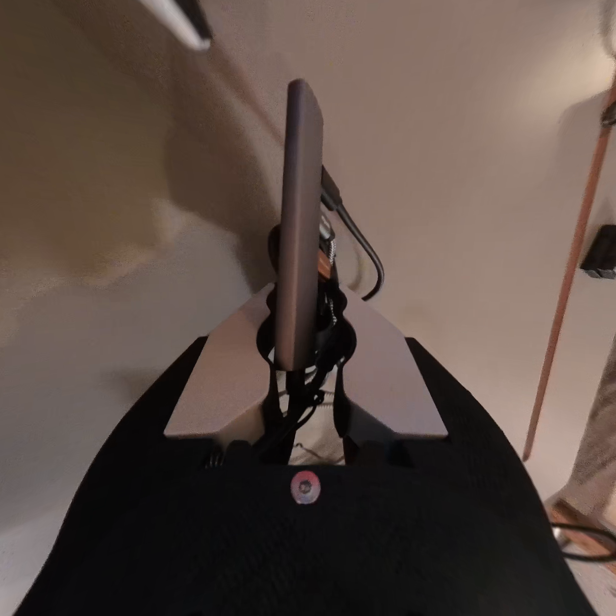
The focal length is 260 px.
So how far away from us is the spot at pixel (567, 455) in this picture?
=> 47.6 centimeters
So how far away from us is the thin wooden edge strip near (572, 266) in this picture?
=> 31.3 centimeters
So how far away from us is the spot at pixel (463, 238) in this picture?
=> 23.6 centimeters
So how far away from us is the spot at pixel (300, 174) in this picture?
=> 9.2 centimeters
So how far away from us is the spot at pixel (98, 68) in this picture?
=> 12.1 centimeters
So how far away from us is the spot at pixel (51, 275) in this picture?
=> 13.6 centimeters
